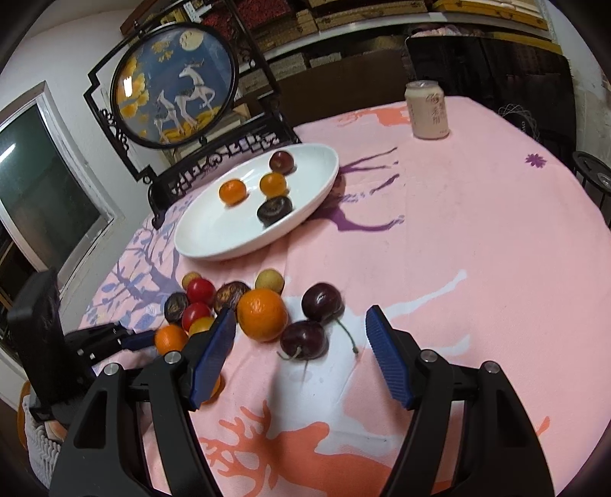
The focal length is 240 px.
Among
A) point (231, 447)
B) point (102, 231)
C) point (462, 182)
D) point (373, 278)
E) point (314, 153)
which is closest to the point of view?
point (231, 447)

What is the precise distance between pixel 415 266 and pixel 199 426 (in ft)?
0.712

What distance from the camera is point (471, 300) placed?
131mm

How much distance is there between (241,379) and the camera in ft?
0.519

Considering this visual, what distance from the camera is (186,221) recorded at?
1.115ft

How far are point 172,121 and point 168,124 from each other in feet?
0.038

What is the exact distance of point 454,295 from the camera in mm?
140

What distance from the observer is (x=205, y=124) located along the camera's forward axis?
431 millimetres

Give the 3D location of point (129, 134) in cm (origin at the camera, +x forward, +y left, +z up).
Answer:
(38.4, 40.0, 26.6)

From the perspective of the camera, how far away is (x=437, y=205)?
8.07 inches

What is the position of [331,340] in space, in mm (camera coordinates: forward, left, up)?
(159, -21, -65)

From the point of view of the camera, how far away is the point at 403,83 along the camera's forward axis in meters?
0.797

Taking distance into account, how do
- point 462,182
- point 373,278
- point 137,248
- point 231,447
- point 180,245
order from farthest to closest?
point 137,248 > point 180,245 > point 462,182 > point 373,278 > point 231,447

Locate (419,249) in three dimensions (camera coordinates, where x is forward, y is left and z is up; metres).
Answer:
(0.181, -0.098, 0.001)

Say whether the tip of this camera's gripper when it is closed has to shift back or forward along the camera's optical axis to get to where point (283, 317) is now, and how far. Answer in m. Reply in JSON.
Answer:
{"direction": "forward", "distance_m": 0.036}

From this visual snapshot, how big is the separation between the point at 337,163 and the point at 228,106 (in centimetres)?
33.0

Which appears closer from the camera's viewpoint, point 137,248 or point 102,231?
point 137,248

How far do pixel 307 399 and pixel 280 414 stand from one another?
0.073 ft

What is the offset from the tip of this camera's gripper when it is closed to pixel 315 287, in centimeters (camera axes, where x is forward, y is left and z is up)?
(4.0, -0.8, 0.9)

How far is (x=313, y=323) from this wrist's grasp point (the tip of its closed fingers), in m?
0.029

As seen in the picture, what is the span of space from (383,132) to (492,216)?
10.91 inches

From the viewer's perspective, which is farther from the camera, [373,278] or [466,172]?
[466,172]

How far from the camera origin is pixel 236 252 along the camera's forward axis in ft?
0.745

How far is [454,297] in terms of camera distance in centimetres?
13.9

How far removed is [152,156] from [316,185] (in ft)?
4.817

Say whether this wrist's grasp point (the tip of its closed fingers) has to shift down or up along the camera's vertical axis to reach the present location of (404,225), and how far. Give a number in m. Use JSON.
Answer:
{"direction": "up", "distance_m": 0.059}

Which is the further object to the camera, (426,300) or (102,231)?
(102,231)
